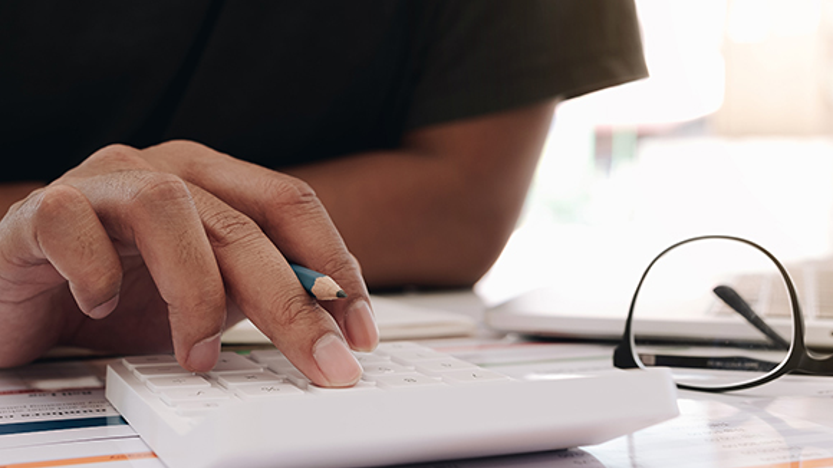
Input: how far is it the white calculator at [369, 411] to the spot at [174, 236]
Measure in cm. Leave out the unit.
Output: 13.8
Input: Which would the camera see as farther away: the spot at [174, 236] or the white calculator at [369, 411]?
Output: spot at [174, 236]
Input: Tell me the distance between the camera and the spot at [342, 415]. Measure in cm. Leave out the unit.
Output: 36.4
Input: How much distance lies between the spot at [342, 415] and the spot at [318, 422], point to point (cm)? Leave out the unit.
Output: 0.8
